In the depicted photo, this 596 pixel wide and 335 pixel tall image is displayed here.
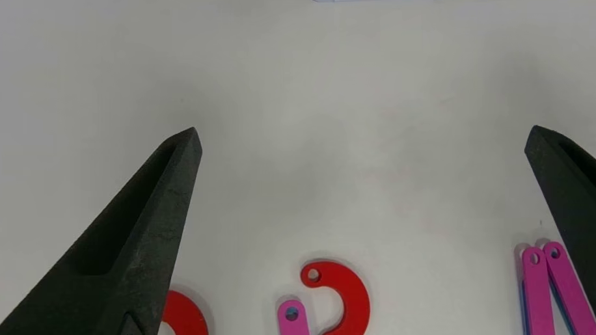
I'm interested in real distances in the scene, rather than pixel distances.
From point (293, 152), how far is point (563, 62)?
0.282 metres

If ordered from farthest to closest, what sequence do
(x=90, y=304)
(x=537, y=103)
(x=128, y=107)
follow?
1. (x=537, y=103)
2. (x=128, y=107)
3. (x=90, y=304)

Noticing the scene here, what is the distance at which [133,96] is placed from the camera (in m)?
0.340

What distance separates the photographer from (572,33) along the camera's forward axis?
39.5cm

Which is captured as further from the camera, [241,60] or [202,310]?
[241,60]

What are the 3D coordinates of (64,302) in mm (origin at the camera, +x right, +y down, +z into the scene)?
(-38, 22, 73)

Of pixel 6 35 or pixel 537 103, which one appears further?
pixel 537 103

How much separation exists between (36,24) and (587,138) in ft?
1.599

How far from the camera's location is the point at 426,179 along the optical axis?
343 millimetres

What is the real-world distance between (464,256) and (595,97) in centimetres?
21.3

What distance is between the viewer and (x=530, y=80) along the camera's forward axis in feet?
1.235

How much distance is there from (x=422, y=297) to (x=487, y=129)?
15.8 cm

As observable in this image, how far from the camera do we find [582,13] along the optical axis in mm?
403

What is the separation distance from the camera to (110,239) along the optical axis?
0.284 ft

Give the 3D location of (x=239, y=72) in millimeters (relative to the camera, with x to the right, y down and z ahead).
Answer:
(-48, -79, 353)

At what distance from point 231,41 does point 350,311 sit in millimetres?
238

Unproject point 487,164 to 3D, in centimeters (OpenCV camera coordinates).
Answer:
(16.5, -0.2, 35.1)

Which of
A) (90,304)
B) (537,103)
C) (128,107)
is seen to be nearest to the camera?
(90,304)

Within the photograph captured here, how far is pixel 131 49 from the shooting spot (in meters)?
0.351

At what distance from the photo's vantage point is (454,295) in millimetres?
322

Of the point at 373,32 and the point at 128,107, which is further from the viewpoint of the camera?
the point at 373,32

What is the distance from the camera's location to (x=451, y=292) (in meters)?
0.323

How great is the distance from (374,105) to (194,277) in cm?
19.8
